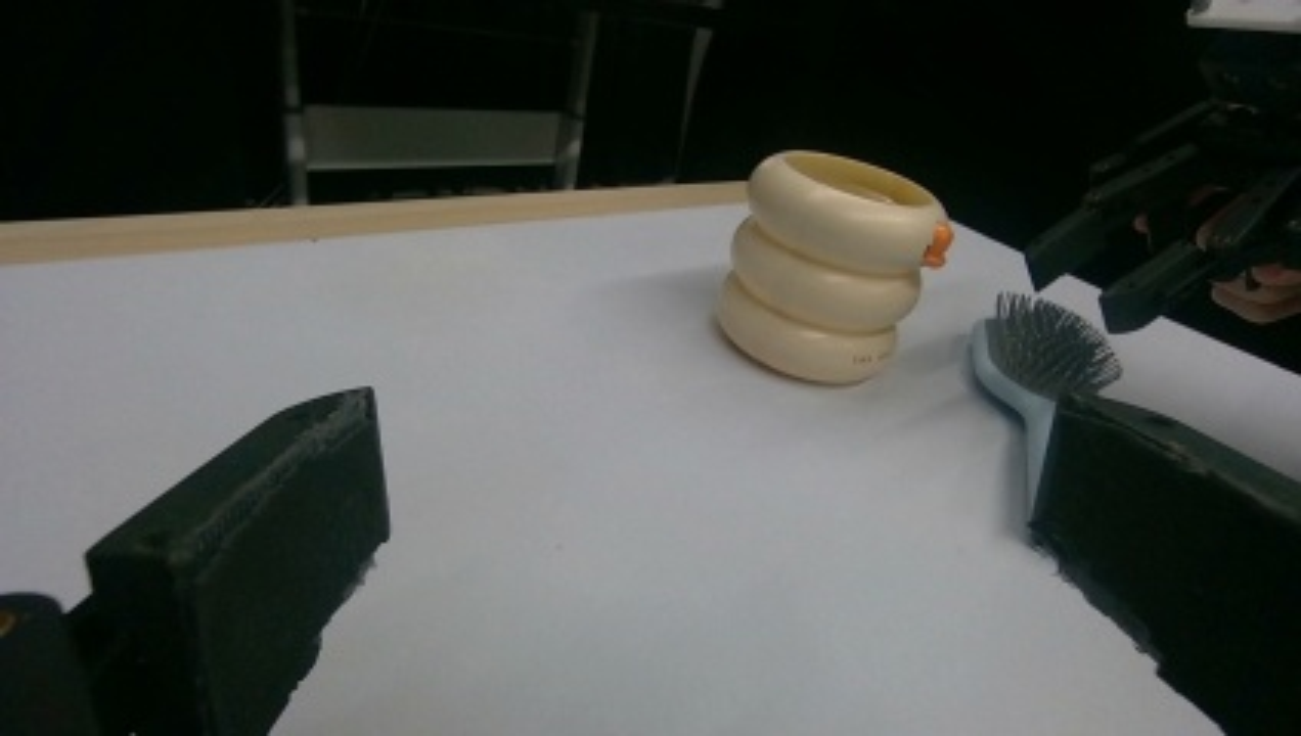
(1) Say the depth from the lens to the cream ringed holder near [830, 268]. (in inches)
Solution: 12.5 in
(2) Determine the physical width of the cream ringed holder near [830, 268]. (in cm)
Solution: 9.7 cm
